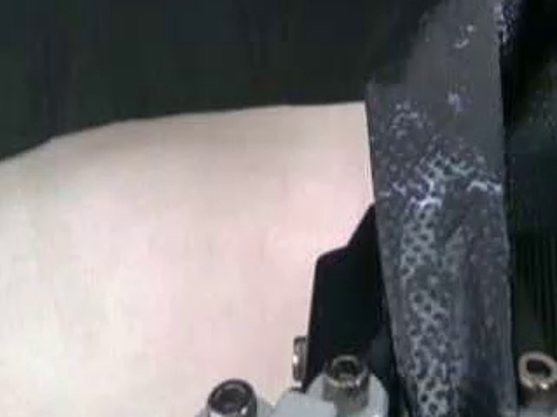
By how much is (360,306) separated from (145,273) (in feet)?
1.070

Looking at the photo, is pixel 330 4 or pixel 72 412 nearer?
pixel 330 4

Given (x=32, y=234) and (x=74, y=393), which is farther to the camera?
(x=74, y=393)

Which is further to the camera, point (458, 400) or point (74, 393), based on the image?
point (74, 393)

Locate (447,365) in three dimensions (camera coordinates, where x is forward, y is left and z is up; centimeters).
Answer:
(9.2, -2.9, -2.0)

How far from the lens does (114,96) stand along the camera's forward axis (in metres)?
0.323

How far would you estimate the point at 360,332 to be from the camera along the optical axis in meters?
0.106

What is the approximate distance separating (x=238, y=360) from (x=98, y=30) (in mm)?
257

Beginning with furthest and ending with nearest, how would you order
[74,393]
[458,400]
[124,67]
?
[74,393]
[124,67]
[458,400]

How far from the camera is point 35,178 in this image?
0.356 metres

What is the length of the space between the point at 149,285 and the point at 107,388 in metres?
0.071

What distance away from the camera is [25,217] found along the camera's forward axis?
14.21 inches

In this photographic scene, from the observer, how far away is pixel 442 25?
11.3 cm

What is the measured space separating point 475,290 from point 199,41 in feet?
0.847

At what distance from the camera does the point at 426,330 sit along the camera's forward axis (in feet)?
0.311

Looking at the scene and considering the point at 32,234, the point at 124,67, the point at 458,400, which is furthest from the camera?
the point at 32,234

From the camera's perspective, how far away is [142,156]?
380mm

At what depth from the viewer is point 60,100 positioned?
0.311 meters

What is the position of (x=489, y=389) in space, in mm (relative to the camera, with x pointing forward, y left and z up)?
(88, -35, -22)

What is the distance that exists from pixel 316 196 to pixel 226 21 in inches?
6.53

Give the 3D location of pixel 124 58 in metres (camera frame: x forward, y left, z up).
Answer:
(0.315, 0.079, 0.059)

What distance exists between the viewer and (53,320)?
396mm

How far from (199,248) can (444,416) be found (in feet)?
1.149
